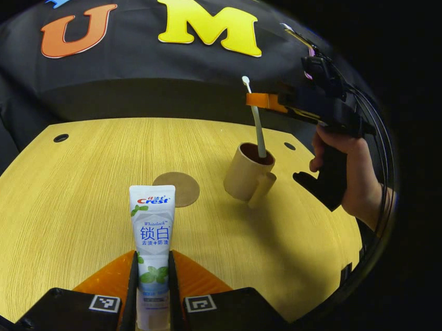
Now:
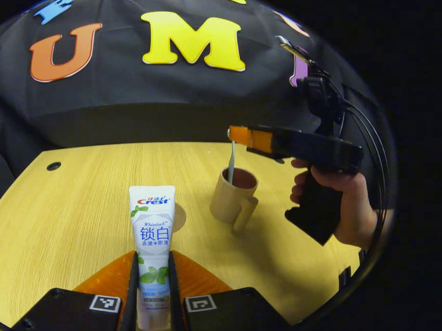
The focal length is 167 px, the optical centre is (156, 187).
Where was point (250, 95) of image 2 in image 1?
[264, 79]
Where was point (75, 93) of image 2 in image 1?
[86, 67]
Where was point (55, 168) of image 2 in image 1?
[62, 139]
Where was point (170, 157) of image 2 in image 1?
[183, 132]
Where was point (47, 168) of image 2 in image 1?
[54, 140]
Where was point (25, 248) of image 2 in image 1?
[27, 221]
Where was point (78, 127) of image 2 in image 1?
[87, 101]
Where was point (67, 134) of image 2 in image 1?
[76, 107]
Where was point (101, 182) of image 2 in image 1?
[111, 153]
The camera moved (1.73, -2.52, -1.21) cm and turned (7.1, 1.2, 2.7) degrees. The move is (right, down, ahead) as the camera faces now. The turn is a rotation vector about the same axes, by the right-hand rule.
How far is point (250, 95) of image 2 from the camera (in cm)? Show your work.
In image 1: (264, 79)
Lens distortion: too large to triangulate
Depth ≈ 44.2 cm
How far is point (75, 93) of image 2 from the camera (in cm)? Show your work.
In image 1: (86, 67)
Lens distortion: too large to triangulate
Depth ≈ 42.1 cm
